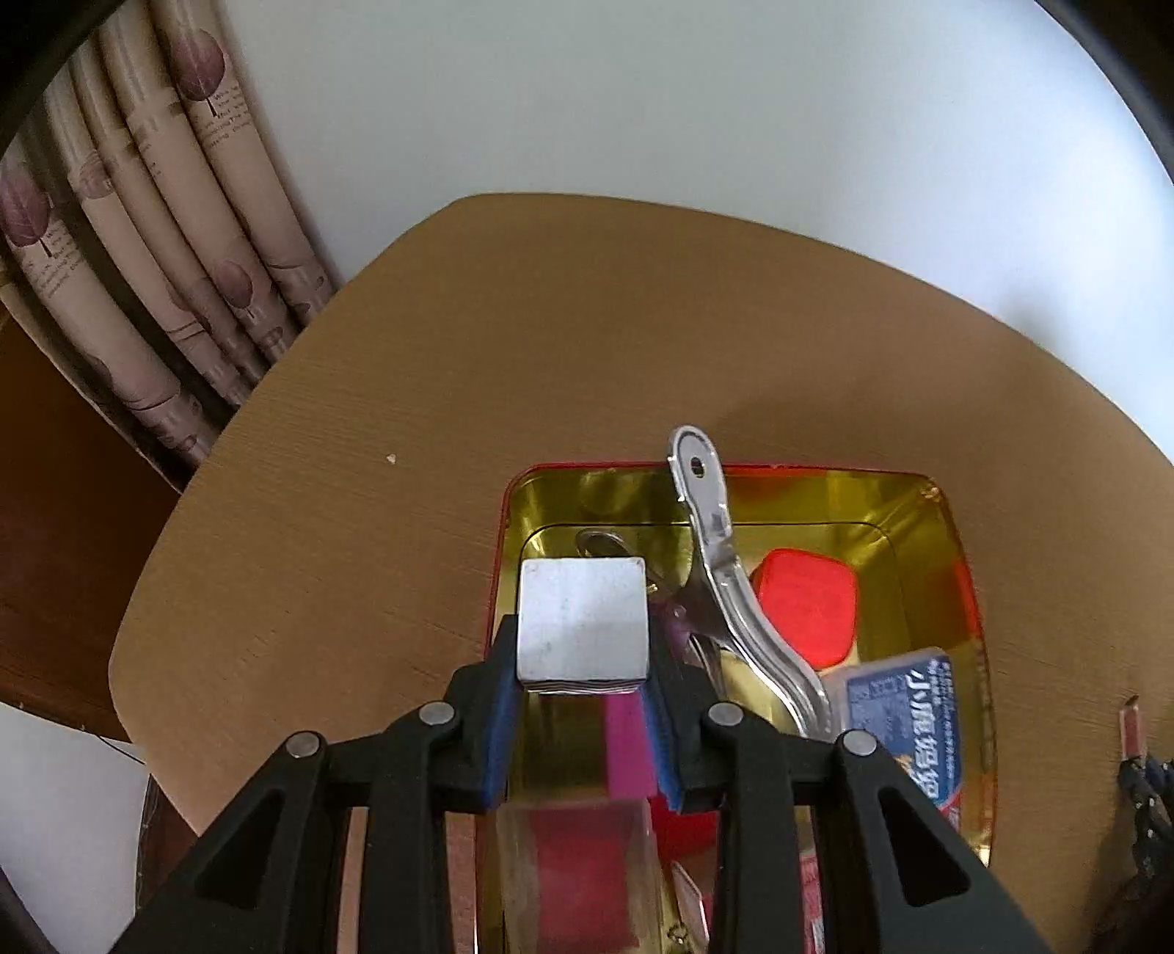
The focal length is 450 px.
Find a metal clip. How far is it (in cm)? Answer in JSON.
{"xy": [723, 579], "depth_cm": 13.1}
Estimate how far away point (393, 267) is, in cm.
34.3
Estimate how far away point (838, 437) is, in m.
0.217
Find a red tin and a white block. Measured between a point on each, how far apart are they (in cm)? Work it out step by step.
Red tin: pixel (954, 535), depth ≈ 13.2 cm
White block: pixel (582, 621), depth ≈ 10.1 cm
Gap across the image ≈ 14.7 cm
Depth gap = 13.2 - 10.1 = 3.1 cm
Distance = √(gap across the image² + depth gap²) = √(14.7² + 3.1²) = 15.0 cm
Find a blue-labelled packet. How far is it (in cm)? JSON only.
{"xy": [906, 722], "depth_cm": 10.9}
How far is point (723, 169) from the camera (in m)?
0.320
